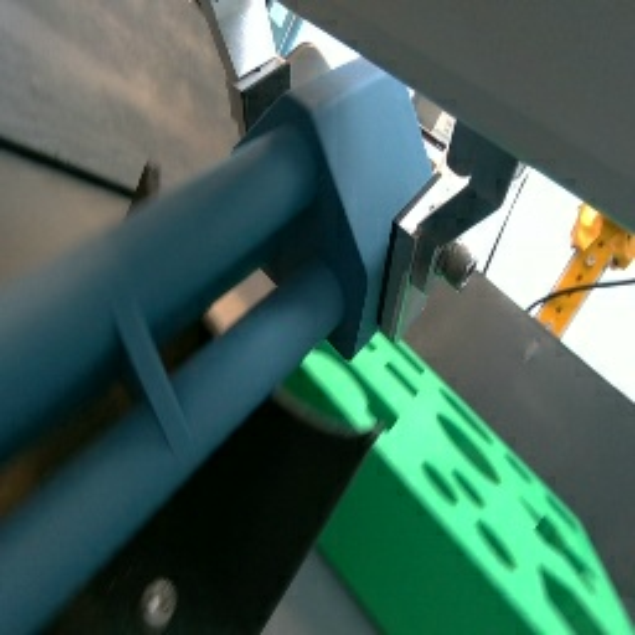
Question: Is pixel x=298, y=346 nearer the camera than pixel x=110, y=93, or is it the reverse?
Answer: Pixel x=298, y=346

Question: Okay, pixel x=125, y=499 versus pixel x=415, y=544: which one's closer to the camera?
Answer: Pixel x=125, y=499

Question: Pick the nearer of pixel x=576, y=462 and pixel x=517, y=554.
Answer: Pixel x=517, y=554

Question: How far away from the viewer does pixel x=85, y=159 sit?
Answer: 12.1 inches

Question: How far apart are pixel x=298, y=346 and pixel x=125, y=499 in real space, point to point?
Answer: 2.2 inches

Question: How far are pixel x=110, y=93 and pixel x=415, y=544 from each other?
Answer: 14.0 inches

